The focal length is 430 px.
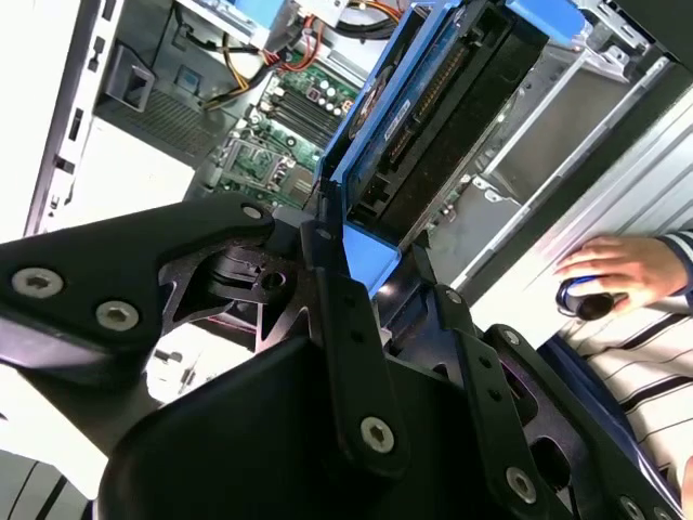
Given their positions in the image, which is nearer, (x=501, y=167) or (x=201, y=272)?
(x=201, y=272)

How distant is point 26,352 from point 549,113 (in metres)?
0.451

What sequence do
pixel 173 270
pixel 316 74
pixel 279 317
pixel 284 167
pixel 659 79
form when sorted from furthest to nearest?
pixel 284 167
pixel 316 74
pixel 659 79
pixel 279 317
pixel 173 270

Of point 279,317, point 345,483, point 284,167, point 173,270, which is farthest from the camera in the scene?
point 284,167

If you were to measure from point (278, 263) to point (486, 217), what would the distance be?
0.342 m

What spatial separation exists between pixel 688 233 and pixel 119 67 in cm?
62.6

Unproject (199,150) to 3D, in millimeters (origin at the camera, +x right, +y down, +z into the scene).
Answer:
(-123, -91, 362)

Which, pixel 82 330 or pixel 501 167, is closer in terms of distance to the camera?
pixel 82 330

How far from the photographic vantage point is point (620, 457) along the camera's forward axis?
9.1 centimetres

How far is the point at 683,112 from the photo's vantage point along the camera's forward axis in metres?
0.453

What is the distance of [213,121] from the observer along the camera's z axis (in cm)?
42.0

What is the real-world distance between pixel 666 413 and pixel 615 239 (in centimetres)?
28.8

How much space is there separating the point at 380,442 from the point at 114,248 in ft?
0.185

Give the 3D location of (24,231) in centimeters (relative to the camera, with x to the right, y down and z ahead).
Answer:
(-26.4, -2.2, 34.9)

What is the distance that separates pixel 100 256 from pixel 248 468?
44mm

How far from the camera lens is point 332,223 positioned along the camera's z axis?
12.1 cm

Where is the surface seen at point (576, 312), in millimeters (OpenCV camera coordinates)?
(291, 69, 534)

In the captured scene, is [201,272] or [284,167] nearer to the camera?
[201,272]

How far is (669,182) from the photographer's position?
496 mm

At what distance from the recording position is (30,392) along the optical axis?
0.202 feet

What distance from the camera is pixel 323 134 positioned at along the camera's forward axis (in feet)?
1.482

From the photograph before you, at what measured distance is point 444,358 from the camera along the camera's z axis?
101 mm

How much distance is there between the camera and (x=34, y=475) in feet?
3.792
